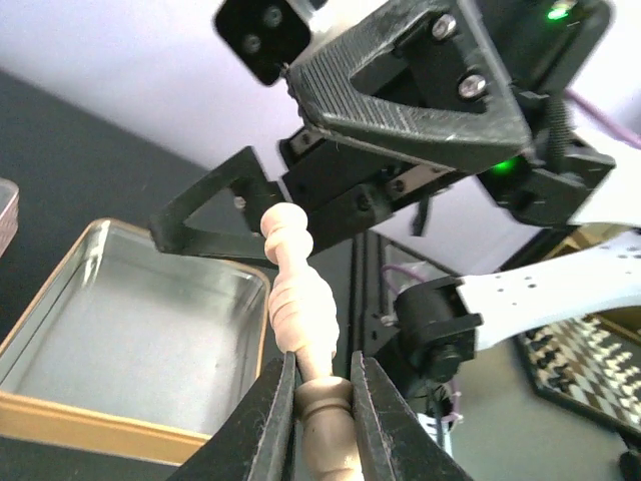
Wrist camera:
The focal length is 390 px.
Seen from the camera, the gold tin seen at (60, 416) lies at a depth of 0.253 metres.
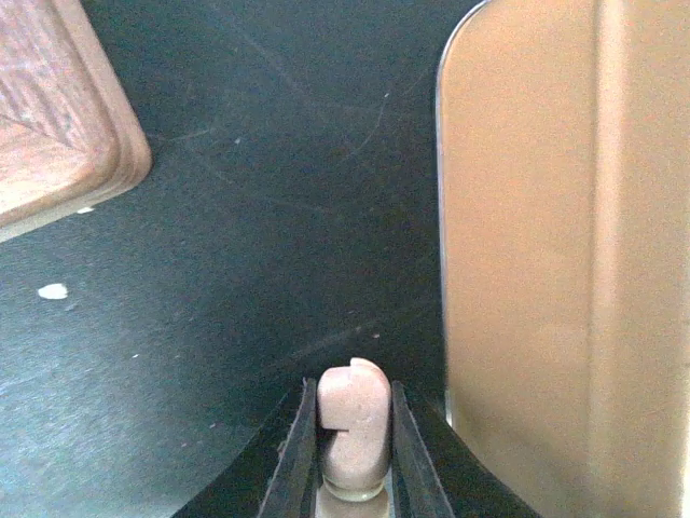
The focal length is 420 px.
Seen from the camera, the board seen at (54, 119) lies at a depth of 0.055 metres.
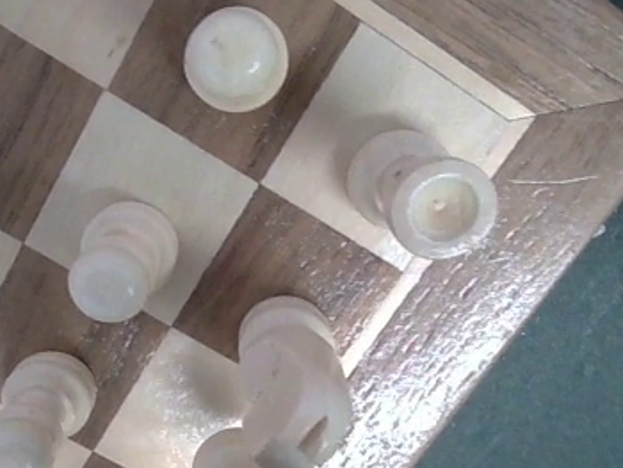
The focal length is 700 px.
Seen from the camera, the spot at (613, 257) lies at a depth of 0.155 metres.
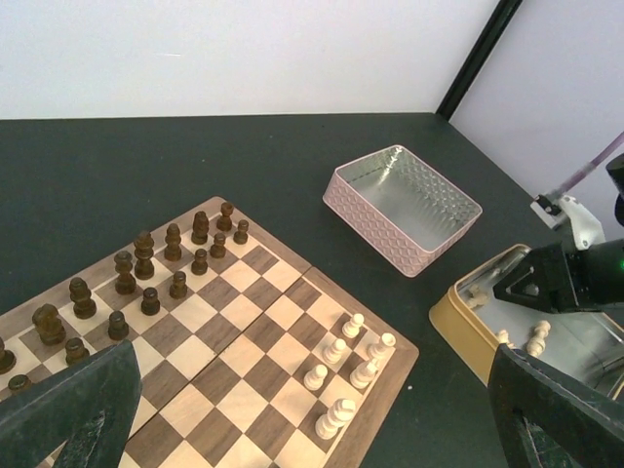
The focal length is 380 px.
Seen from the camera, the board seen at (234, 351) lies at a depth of 0.329 metres.
